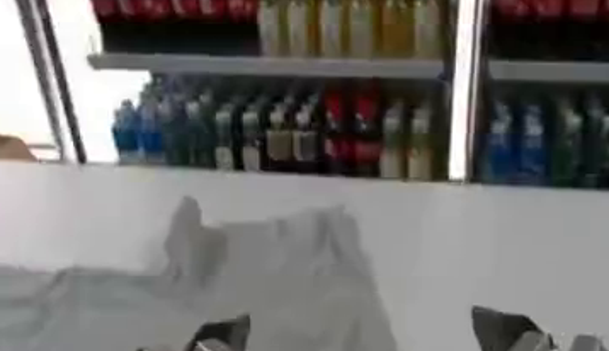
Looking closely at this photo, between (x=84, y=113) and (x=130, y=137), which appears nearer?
(x=130, y=137)

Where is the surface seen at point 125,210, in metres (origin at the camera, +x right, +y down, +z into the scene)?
(-0.176, 0.035, 0.571)

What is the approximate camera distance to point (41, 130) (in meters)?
2.45

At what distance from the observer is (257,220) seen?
0.53 metres

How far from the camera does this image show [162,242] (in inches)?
20.03

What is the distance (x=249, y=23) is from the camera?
53.81 inches

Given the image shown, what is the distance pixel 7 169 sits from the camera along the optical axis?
682 mm

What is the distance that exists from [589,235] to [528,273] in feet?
0.28

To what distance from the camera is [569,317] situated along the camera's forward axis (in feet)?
1.26

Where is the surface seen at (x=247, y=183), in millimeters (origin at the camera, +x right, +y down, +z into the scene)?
(-59, 9, 605)

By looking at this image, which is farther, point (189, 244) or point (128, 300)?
point (189, 244)

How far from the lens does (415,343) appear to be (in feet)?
1.22

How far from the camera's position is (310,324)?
397 millimetres

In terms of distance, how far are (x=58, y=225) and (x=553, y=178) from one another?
3.577 feet

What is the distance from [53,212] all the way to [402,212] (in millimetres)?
345

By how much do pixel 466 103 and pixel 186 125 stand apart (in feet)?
2.36

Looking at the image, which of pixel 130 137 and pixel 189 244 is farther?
pixel 130 137

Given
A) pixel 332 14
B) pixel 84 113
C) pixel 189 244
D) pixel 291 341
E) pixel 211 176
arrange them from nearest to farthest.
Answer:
pixel 291 341
pixel 189 244
pixel 211 176
pixel 332 14
pixel 84 113

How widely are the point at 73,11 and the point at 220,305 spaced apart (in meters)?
2.04

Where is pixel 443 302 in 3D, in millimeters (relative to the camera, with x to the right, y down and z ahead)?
(104, 95, 410)

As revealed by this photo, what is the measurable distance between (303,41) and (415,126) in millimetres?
327

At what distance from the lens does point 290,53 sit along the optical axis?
1.35 m

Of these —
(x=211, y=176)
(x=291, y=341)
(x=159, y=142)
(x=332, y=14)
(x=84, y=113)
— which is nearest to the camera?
(x=291, y=341)
